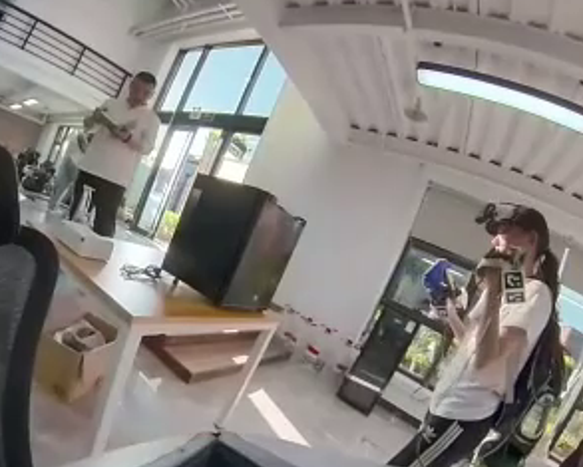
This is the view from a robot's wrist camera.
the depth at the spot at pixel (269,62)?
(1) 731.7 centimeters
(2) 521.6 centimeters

(2)

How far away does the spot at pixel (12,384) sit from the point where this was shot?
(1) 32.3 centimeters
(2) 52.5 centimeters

(1)

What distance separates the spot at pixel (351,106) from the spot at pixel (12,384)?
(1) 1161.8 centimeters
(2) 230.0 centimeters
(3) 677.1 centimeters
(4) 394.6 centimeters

(4)

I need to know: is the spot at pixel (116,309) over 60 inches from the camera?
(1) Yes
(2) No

(2)

